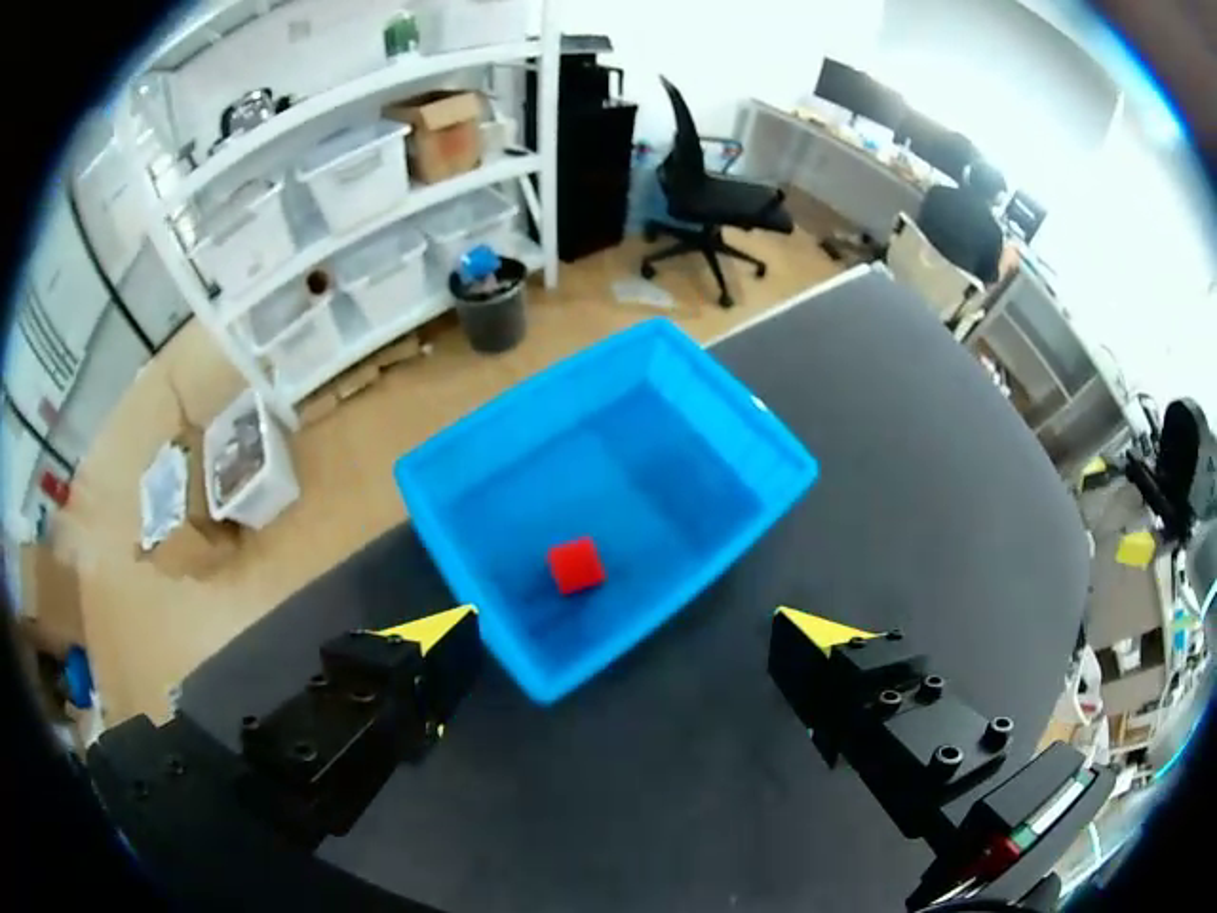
What's the red cube at (x=575, y=563)'s width?
3.1 centimetres

Camera-wise, the red cube at (x=575, y=563) or the blue plastic box at (x=746, y=434), which is closer?
the red cube

Please estimate how far the red cube at (x=575, y=563) lies from the blue plastic box at (x=746, y=434).
15.2 centimetres

